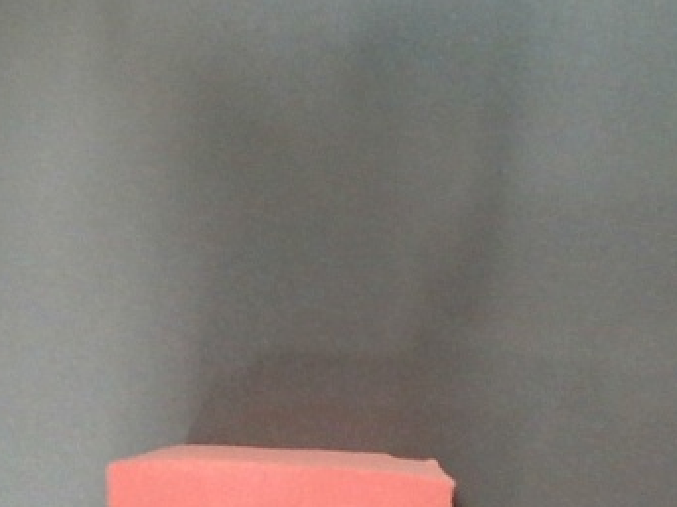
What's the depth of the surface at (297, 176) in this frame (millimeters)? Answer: 197
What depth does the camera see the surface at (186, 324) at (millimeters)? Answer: 192
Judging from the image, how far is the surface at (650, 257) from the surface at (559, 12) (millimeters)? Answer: 67
